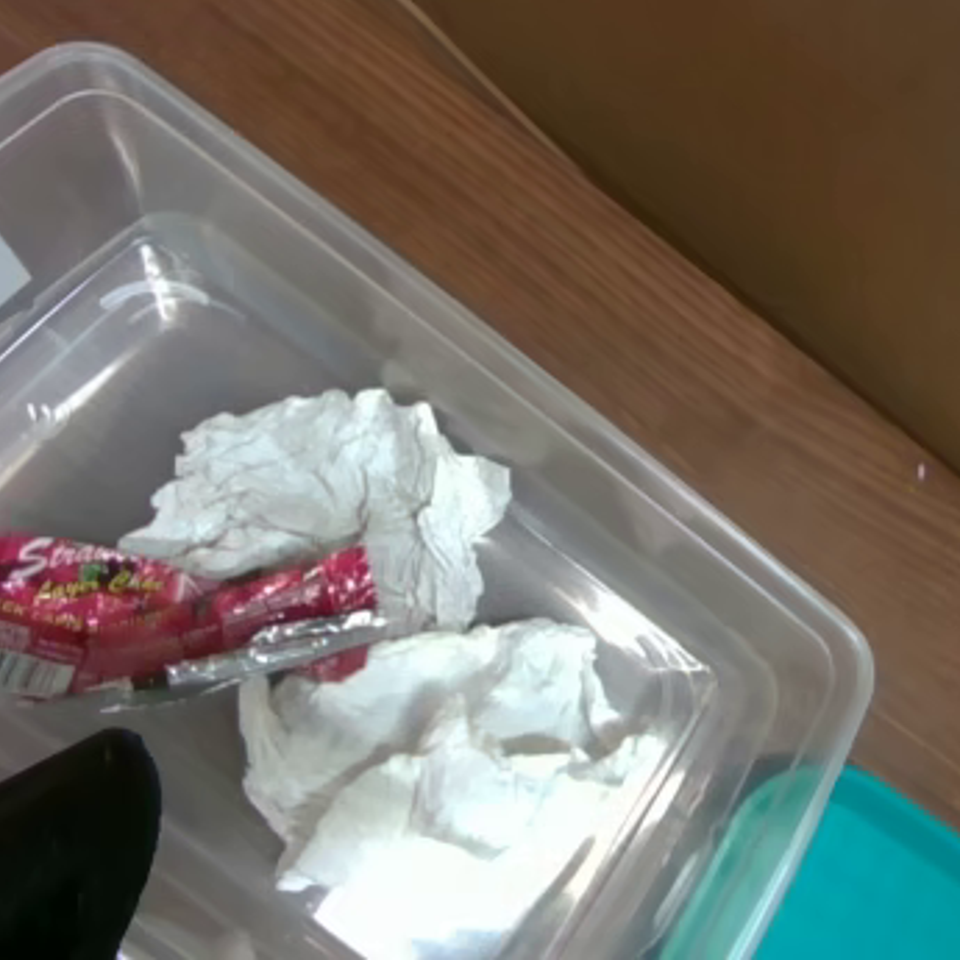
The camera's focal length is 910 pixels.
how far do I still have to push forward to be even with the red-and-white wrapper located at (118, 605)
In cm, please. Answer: Around 17.2 centimeters.
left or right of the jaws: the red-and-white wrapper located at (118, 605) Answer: Left.
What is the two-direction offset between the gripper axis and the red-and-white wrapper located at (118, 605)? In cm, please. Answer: Left by 15.6 centimeters, then down by 9.9 centimeters.
